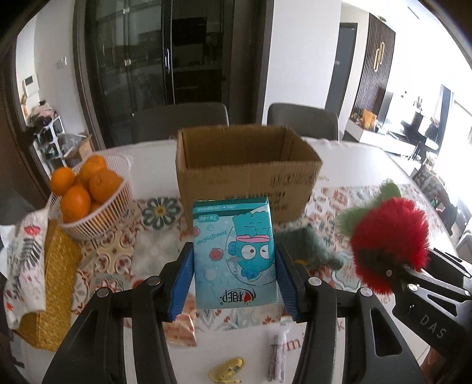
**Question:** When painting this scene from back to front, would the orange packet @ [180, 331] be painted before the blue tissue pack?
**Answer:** yes

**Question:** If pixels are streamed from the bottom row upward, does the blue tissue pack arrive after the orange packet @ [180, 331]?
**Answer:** yes

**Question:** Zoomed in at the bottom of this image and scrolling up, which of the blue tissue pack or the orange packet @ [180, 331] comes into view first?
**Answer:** the orange packet

